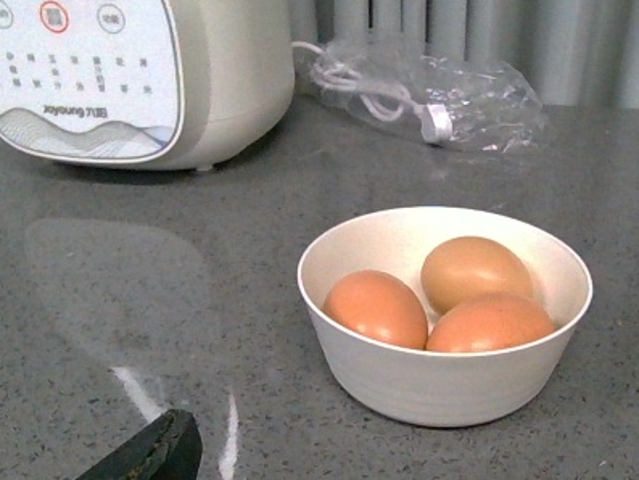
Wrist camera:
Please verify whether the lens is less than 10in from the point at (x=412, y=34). No
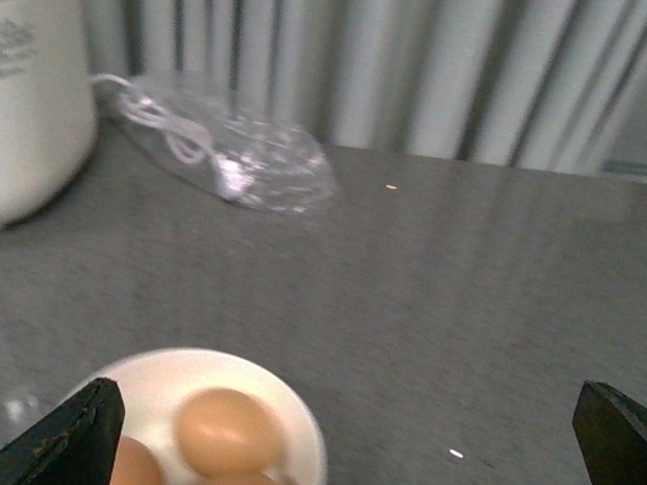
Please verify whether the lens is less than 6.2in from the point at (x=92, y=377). No
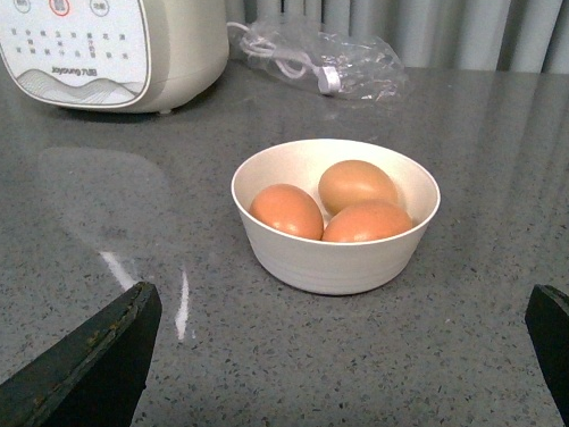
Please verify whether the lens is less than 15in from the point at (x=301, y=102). No
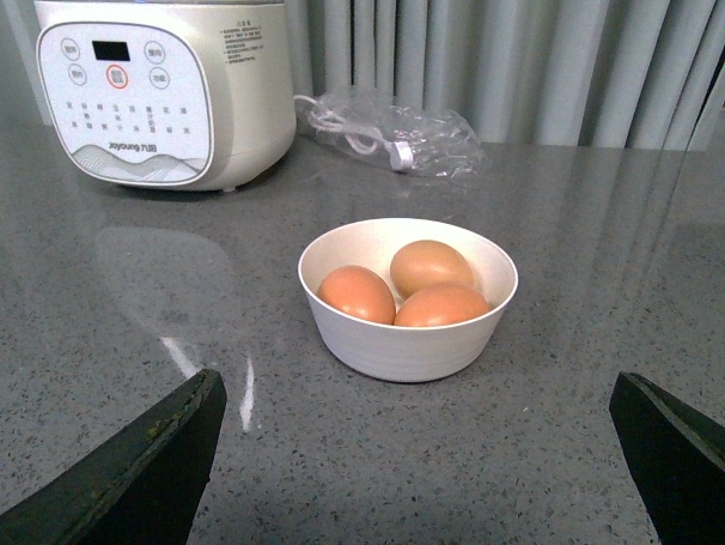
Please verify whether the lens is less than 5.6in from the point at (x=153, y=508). Yes
